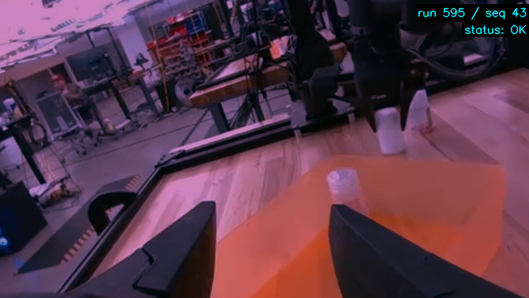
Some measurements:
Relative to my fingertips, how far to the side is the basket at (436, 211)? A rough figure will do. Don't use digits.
right eighteen centimetres

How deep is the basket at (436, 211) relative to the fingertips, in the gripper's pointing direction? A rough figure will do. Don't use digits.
twenty-three centimetres

